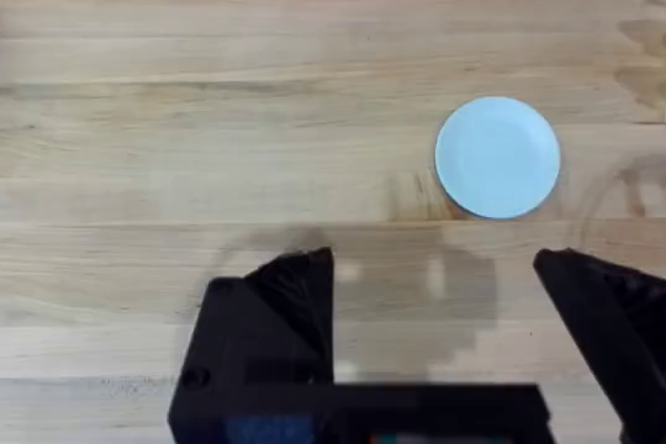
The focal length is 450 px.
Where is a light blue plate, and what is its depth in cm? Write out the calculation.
Position in the image: (497, 147)
Edge pixels: (435, 157), (559, 157)
Size in the image = 559 - 435 = 124 px
Actual size: about 11.4 cm
Distance = focal length * actual size / size in the image = 450 * 11.4 / 124 = 41.4 cm
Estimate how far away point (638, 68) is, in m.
0.432
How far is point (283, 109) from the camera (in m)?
0.430
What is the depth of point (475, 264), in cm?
41.5
